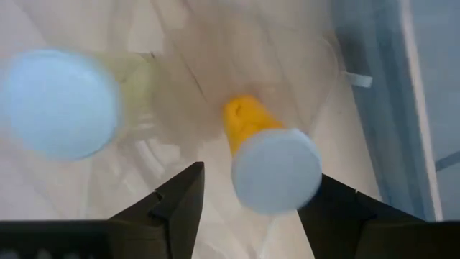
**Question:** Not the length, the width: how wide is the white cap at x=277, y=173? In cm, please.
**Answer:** Roughly 2.7 cm.

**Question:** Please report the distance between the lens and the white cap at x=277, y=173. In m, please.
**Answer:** I'd say 0.071 m.

